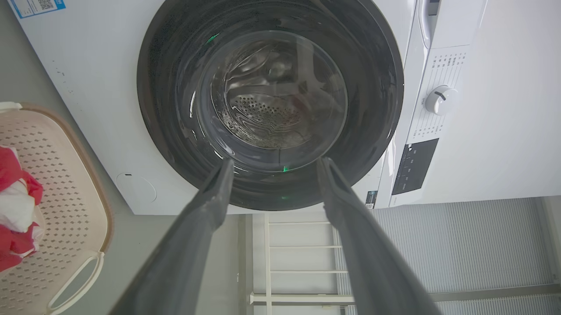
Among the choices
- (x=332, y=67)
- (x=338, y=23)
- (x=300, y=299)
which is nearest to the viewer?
(x=338, y=23)

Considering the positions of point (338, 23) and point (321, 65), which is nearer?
point (338, 23)

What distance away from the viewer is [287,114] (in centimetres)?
49.6

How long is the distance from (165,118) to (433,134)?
22.52 inches

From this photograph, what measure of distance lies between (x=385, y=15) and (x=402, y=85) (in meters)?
0.120

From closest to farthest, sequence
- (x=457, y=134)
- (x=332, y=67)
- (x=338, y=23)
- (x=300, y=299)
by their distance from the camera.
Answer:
(x=338, y=23), (x=332, y=67), (x=457, y=134), (x=300, y=299)

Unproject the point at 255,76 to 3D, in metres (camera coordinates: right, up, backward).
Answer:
(-0.050, 0.159, -0.457)

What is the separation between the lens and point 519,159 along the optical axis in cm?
53.7

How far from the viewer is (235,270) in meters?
1.601

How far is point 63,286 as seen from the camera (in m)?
0.331

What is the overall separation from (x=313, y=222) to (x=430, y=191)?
123.9 centimetres

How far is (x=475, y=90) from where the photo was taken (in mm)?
437

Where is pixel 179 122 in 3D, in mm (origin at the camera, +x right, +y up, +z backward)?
(-203, 58, -435)

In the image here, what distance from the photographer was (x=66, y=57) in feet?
1.315

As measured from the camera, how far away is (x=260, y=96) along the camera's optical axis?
48.1 centimetres

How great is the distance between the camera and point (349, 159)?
46.1cm

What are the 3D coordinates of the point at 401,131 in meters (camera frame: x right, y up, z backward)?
(0.262, 0.041, -0.460)

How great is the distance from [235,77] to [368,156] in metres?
0.326

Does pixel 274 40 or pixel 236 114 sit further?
pixel 236 114

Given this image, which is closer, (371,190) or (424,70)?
(424,70)

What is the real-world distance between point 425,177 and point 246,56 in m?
0.527

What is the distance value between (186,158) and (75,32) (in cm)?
30.7

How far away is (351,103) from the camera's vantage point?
413 millimetres
